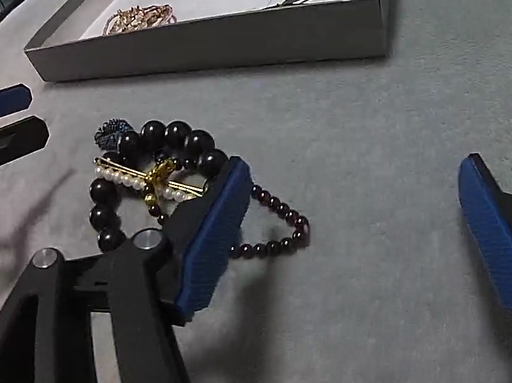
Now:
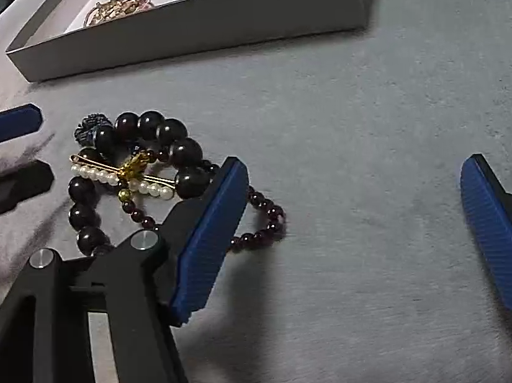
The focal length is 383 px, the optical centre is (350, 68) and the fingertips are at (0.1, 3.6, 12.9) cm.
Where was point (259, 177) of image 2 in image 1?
[280, 189]
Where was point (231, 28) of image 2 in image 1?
[256, 47]
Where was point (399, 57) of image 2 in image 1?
[418, 86]
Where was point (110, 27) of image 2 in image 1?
[132, 37]
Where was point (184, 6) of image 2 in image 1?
[209, 23]
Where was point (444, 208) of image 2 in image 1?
[455, 224]
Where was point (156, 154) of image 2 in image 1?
[182, 162]
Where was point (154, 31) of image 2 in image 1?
[177, 44]
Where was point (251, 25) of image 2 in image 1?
[276, 46]
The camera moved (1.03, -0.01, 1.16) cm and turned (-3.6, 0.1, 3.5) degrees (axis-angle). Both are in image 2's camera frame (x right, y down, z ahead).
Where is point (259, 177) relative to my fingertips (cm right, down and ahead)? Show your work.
Match in image 1: (280, 189)
Lens distortion: too large to triangulate
Depth: about 14.1 cm
Right of the camera: about -3.5 cm
Down from the camera: about 4.2 cm
From the fingertips = (right, down, depth) - fingertips = (-3.5, 4.2, 14.1) - (0.1, 3.6, 12.9) = (-3.6, 0.6, 1.2) cm
Between the fingers? maybe
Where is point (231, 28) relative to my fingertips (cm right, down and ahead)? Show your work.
Match in image 1: (256, 47)
Lens distortion: too large to triangulate
Depth: about 19.3 cm
Right of the camera: about -6.3 cm
Down from the camera: about -2.1 cm
From the fingertips = (right, down, depth) - fingertips = (-6.3, -2.1, 19.3) - (0.1, 3.6, 12.9) = (-6.4, -5.7, 6.4) cm
Between the fingers? no
